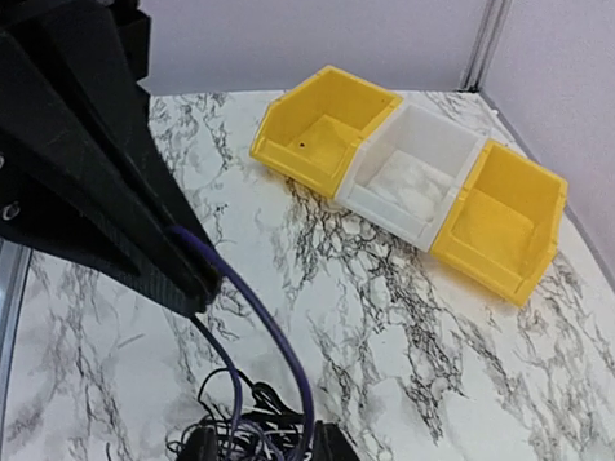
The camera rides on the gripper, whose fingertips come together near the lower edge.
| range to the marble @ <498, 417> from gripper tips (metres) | 0.364 |
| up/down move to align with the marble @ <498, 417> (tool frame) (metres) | down: 0.233 |
